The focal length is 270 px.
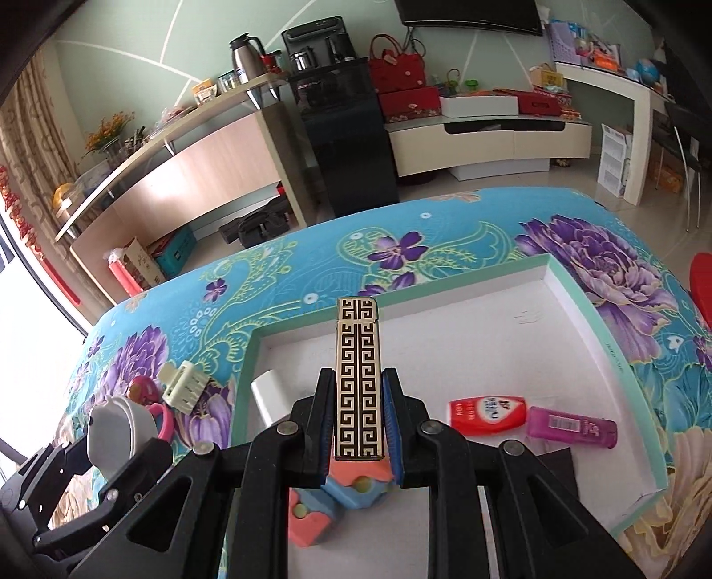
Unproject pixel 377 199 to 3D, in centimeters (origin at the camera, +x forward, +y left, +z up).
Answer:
(121.1, -10.7, 50.2)

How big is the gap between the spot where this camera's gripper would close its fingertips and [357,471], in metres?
0.065

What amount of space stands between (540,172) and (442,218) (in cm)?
147.7

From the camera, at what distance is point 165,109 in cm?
91.3

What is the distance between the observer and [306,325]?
24.3 cm

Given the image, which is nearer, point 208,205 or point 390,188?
point 390,188

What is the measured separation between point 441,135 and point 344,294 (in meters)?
1.136

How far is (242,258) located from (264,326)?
6.95 inches

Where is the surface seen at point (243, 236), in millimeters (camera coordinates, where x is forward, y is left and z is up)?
(1030, 456, 287)

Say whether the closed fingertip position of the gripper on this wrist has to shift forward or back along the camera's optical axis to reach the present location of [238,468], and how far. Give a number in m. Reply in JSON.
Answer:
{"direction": "back", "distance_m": 0.066}

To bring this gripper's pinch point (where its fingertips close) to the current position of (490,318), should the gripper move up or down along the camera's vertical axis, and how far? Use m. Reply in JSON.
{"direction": "up", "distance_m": 0.026}

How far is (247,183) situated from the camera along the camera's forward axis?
1247 mm

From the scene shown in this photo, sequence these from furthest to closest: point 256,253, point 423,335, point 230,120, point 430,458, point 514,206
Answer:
point 230,120
point 256,253
point 514,206
point 423,335
point 430,458

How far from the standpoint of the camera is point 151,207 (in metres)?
1.205

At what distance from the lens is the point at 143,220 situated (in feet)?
4.085

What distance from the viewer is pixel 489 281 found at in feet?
0.724

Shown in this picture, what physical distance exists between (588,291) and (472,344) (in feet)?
0.467

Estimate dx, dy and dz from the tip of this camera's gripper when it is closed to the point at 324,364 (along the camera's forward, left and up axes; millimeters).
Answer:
(100, 27, -14)

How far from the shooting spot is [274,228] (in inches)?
47.25

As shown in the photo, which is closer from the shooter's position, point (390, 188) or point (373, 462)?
point (373, 462)

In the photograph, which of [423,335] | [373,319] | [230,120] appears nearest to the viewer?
[373,319]

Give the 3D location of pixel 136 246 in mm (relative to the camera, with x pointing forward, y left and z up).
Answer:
(1107, 1188, 328)

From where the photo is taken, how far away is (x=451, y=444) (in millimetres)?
69

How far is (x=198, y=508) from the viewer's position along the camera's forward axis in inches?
1.70

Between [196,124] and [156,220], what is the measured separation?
644mm

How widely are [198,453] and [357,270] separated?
9.94 inches

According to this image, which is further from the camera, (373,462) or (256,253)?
(256,253)
